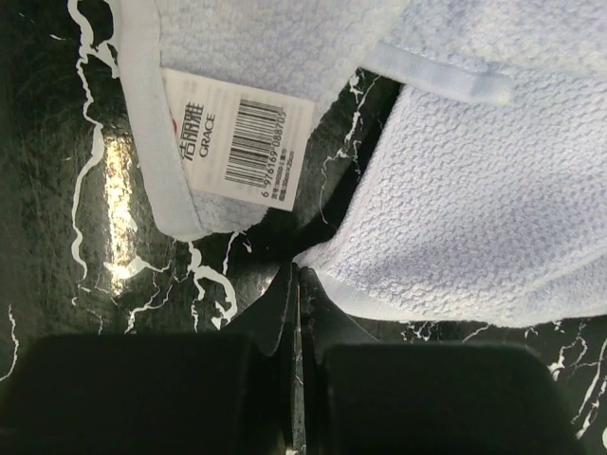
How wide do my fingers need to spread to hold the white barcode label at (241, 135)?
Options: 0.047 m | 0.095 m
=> 0.047 m
